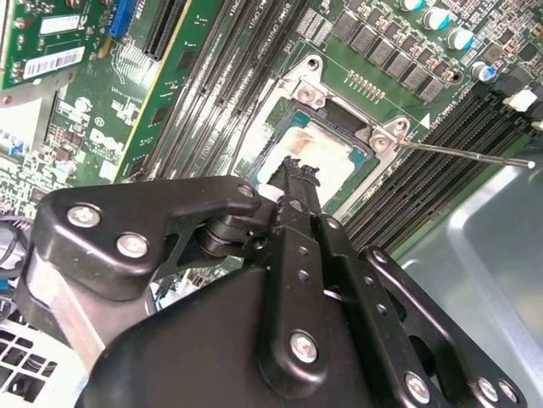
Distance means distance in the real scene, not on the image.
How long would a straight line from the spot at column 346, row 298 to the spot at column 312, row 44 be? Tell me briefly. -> About 4.7 inches, straight-line.
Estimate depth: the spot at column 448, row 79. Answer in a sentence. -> The depth is 6.3 inches.
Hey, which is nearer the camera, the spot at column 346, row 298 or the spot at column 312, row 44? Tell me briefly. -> Going with the spot at column 346, row 298.
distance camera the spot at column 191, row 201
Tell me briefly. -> Around 3.7 inches.
